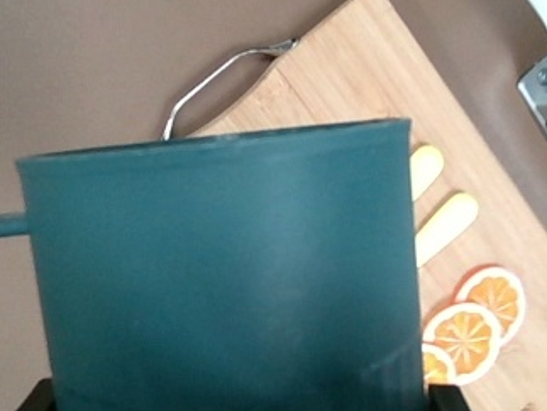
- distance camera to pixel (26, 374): 15.3 in
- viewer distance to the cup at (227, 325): 4.1 in
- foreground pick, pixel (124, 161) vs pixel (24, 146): pixel (124, 161)
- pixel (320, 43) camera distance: 15.5 in
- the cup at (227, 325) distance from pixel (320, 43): 12.4 in
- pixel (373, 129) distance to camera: 4.3 in
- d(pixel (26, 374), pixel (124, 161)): 13.0 in
